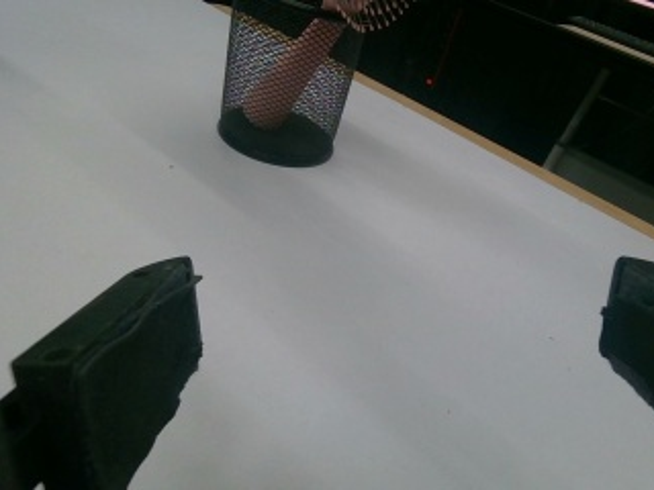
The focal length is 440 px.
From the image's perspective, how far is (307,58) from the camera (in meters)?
0.257

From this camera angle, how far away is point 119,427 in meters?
0.066

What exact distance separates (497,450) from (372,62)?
1.621 meters

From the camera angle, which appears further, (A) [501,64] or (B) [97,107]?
(A) [501,64]

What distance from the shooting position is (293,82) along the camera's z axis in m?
0.265

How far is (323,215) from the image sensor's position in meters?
0.262

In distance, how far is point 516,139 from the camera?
1.693 meters

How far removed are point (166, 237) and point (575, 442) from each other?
0.664ft

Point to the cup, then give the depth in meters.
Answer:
(289, 86), 0.267 meters

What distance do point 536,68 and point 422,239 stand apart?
1.645 metres

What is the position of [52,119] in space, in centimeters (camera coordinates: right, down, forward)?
(-15.9, -7.3, 27.0)

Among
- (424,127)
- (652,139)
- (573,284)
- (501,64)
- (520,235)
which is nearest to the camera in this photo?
(573,284)

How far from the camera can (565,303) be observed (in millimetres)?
255

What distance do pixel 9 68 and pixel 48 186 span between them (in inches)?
5.59

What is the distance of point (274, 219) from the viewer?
0.813 feet

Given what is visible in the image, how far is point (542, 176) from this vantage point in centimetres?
47.1

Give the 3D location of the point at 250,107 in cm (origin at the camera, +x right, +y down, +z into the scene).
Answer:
(-4.7, -8.6, 28.0)

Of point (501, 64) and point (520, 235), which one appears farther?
point (501, 64)
